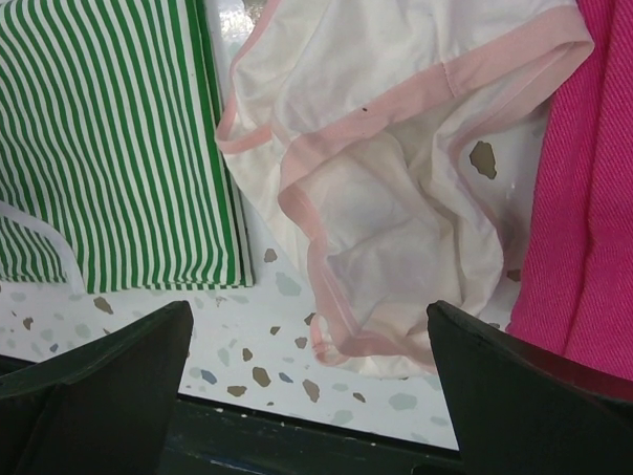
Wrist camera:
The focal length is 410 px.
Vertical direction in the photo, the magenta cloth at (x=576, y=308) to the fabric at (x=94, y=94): up.
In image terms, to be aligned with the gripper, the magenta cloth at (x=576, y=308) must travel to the left.
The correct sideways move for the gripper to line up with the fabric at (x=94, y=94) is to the left.
